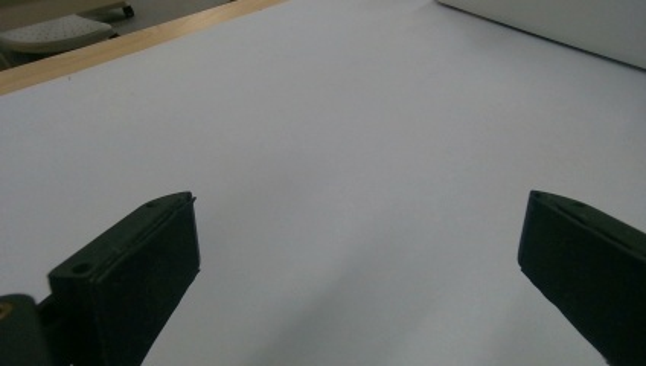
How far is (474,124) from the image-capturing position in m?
0.247

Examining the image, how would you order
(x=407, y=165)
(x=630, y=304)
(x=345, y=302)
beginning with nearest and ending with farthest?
(x=630, y=304), (x=345, y=302), (x=407, y=165)

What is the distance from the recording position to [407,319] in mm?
153

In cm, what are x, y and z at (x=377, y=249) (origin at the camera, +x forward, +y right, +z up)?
(17.7, 2.9, -3.5)

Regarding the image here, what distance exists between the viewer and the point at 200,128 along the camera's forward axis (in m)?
0.244

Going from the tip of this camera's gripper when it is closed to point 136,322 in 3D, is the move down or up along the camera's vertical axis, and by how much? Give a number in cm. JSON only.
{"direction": "down", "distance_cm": 2.0}

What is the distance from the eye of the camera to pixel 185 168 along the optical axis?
21.7 cm

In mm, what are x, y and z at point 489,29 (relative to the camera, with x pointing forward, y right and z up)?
(351, 178, 164)

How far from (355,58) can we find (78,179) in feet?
0.792

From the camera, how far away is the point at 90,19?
151.3 cm

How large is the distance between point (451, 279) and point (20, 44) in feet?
6.059

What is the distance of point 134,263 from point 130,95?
25.8cm

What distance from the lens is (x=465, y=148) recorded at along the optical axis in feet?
0.752

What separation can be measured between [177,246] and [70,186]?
0.586 feet

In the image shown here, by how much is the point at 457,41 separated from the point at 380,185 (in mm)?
216

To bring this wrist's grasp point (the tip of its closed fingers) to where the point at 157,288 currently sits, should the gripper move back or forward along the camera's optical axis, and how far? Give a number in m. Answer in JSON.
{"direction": "back", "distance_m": 0.042}

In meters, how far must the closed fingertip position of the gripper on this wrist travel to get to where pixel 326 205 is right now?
0.084

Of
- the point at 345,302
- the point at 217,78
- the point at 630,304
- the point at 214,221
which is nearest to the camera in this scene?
the point at 630,304

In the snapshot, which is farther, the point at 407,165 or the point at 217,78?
the point at 217,78

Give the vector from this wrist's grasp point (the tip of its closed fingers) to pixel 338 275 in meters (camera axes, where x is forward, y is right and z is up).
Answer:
(0.054, -0.002, -0.039)

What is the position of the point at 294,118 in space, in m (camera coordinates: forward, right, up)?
(0.252, -0.022, 0.049)

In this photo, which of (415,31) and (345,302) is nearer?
(345,302)

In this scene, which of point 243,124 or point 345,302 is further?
point 243,124

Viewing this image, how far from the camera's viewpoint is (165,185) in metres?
0.208

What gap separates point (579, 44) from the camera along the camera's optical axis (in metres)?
0.316

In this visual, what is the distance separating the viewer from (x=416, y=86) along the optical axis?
280mm

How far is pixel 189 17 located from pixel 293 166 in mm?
321
